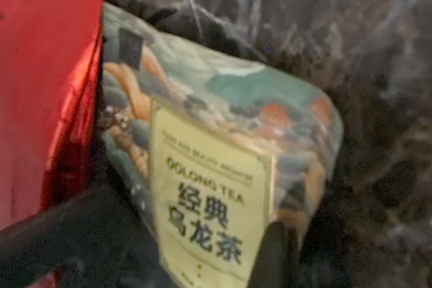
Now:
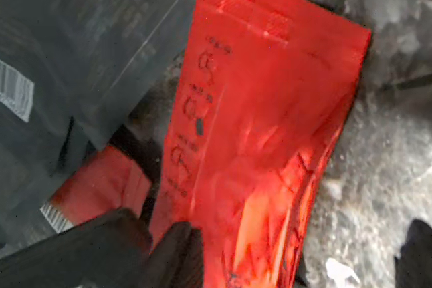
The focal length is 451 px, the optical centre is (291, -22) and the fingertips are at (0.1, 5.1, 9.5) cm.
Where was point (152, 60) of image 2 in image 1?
out of view
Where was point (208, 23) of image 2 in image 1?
out of view
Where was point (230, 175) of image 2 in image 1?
[4, 136]
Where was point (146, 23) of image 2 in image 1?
out of view
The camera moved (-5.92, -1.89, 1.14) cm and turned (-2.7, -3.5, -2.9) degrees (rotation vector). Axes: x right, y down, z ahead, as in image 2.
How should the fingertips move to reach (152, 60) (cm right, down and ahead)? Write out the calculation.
In image 1: out of view, so can't triangulate
Estimated depth ≈ 14.3 cm
Right of the camera ≈ -4.4 cm
Down from the camera ≈ 2.4 cm
Offset = (right, down, depth) - fingertips = (-4.4, 2.4, 14.3) - (0.1, 5.1, 9.5) = (-4.5, -2.7, 4.8) cm
Would closing now pinch that exact spot? no
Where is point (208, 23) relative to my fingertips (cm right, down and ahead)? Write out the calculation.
In image 1: out of view, so can't triangulate
Estimated depth ≈ 12.9 cm
Right of the camera = (x - centre x) × depth / focal length = (208 - 291) × 12.9 / 451 = -2.4 cm
Down from the camera = (y - centre y) × depth / focal length = (23 - (-22)) × 12.9 / 451 = 1.3 cm
Offset = (right, down, depth) - fingertips = (-2.4, 1.3, 12.9) - (0.1, 5.1, 9.5) = (-2.5, -3.8, 3.4) cm
Would closing now pinch that exact spot? no
